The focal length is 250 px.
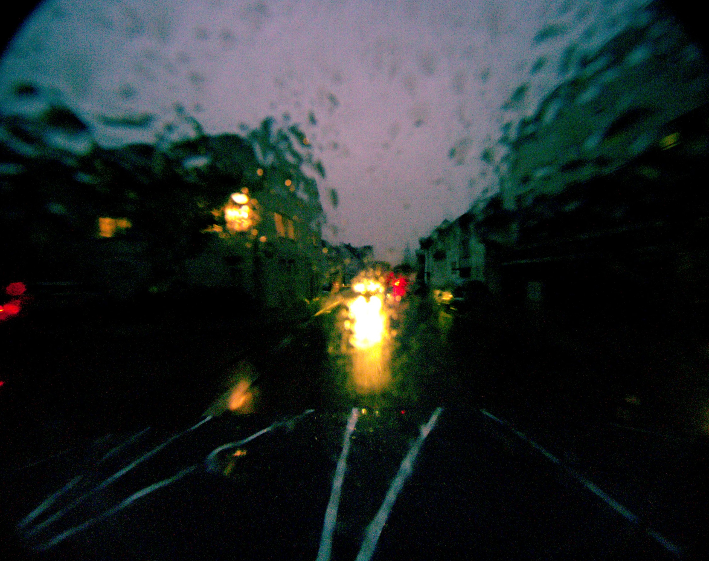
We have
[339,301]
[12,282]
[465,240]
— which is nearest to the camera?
[12,282]

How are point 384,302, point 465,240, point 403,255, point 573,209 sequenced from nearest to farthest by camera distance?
point 573,209 → point 384,302 → point 465,240 → point 403,255

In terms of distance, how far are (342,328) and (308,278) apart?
32.9 ft

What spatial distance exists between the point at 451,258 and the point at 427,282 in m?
13.8

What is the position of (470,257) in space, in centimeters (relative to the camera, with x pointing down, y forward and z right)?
(-225, 2224, 1026)

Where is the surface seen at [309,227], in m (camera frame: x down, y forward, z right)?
(-4.11, 18.28, -3.38)

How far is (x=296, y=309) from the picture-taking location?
14330 mm

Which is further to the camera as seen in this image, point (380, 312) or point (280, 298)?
point (280, 298)

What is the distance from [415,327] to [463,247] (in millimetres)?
18017

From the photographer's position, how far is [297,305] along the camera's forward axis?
1596cm

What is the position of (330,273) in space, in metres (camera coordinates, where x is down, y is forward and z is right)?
(-2.21, 57.33, -5.92)

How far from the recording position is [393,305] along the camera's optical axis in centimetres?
1574

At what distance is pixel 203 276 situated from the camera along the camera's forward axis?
12.9 metres

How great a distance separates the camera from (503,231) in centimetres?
1360

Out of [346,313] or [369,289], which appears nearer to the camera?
[346,313]

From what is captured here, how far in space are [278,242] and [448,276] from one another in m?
21.4

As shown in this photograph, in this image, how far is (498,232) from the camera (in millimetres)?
14087

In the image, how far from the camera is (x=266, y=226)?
1230 cm

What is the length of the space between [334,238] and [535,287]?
7061 centimetres

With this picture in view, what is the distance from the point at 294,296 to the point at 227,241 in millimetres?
5113

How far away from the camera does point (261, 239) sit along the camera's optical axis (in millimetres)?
12053

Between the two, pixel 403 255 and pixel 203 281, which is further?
pixel 403 255

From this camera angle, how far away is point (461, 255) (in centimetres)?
2409
